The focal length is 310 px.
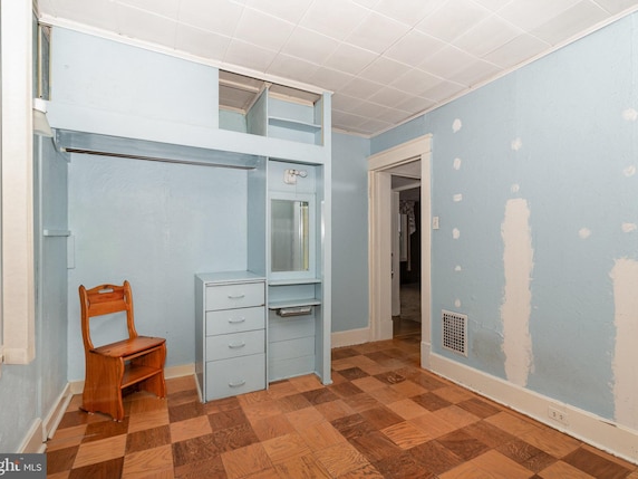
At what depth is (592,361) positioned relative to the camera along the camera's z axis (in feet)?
6.46

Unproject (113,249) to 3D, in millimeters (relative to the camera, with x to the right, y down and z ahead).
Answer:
(-1753, 86, 2722)

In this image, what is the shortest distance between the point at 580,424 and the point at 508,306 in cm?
84

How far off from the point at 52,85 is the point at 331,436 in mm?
2894

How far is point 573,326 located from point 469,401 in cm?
99

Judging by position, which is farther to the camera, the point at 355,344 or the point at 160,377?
the point at 355,344

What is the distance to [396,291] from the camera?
208 inches

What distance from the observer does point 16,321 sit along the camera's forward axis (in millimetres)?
1305

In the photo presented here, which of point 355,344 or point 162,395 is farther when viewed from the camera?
point 355,344

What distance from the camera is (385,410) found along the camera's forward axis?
7.82ft

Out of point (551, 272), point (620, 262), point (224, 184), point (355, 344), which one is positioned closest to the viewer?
point (620, 262)

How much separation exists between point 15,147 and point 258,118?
1873 mm

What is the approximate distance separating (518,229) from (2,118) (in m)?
3.03

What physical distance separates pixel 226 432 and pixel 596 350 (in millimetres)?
2451

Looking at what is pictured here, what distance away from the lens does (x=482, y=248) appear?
8.70ft

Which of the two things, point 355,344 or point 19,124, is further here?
point 355,344

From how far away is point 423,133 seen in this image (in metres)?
3.27

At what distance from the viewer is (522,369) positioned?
7.71 ft

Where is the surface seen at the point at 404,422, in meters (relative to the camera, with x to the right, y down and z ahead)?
(0.61, 1.30, 2.22)

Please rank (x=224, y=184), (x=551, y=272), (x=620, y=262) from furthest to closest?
(x=224, y=184) > (x=551, y=272) > (x=620, y=262)

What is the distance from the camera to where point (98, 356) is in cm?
230

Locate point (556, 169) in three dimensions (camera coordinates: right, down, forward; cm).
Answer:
(167, -49, 217)

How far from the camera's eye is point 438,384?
282cm
